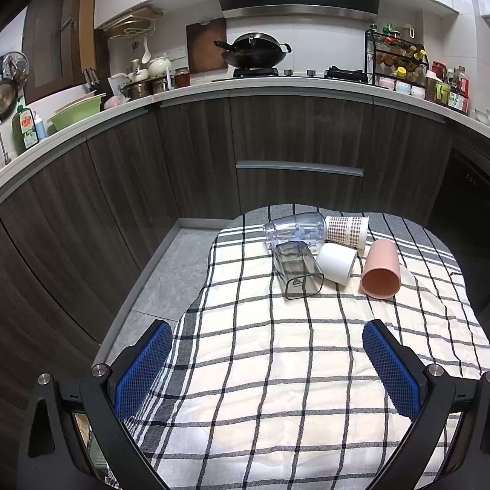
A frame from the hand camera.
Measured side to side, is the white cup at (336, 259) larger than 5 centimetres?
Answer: Yep.
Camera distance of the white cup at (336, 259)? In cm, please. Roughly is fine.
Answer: Approximately 38 centimetres.
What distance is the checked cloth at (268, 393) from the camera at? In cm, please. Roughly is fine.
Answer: Approximately 28 centimetres.
